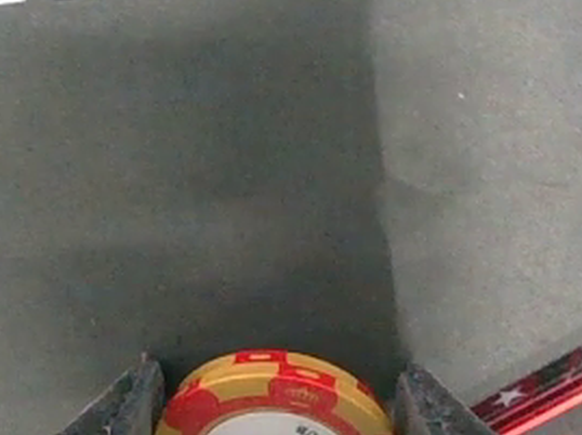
how far the spot at (254, 373) from the spot at (498, 37)
Measure in centimetres.
6.1 cm
How far is the spot at (40, 211) from where the picture was taken? Measure in centimetres.
13.1 cm
Distance of the spot at (174, 128) from the lens? Measure in centimetres.
12.4 cm
